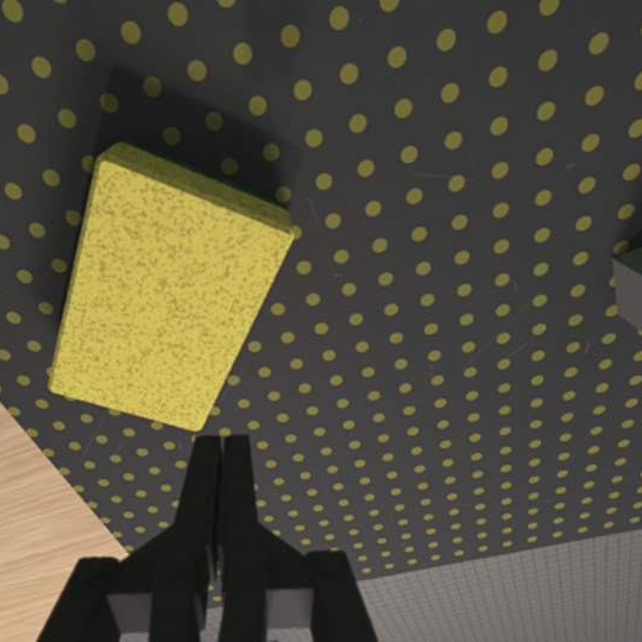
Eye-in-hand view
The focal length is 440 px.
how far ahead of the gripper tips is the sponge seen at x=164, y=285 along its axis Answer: Roughly 7.2 cm
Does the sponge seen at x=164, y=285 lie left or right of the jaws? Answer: Left
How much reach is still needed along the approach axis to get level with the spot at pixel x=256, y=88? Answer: Roughly 10.2 cm
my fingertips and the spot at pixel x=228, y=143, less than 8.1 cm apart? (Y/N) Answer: N
